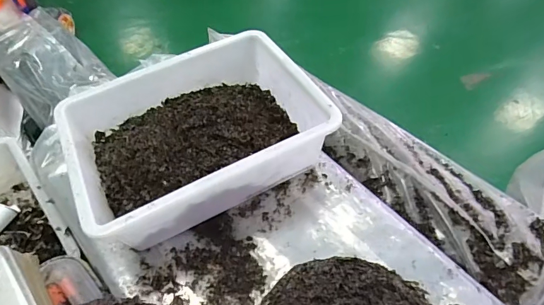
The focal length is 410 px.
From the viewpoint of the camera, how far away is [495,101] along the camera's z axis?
202.1cm

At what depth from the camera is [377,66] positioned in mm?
2353

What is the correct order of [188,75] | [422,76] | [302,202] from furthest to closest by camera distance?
[422,76]
[188,75]
[302,202]

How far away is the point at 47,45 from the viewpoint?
3.125ft

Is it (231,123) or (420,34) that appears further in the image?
(420,34)

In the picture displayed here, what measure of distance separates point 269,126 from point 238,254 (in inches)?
8.44

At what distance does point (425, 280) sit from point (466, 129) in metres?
1.828

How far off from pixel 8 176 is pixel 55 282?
1.328ft

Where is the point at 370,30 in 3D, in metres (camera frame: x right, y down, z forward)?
(0.623, -0.775, 2.576)

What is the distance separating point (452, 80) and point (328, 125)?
1856 mm

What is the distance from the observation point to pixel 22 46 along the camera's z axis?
95.4 centimetres

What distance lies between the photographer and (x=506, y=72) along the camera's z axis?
1964 mm

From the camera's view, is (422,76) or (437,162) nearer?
(437,162)

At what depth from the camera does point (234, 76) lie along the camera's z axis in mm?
746

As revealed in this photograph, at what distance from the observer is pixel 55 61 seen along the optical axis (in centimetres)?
93.2

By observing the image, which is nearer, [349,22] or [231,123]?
[231,123]

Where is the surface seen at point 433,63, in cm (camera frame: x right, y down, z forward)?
(86.7, -47.5, 217.4)

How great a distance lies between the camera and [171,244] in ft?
1.903

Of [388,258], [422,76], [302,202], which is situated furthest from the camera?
[422,76]

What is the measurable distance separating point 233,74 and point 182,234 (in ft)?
1.014

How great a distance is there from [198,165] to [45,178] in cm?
31.3

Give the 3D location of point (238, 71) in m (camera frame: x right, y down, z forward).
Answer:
(-0.061, -0.149, 0.744)

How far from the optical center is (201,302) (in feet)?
1.715
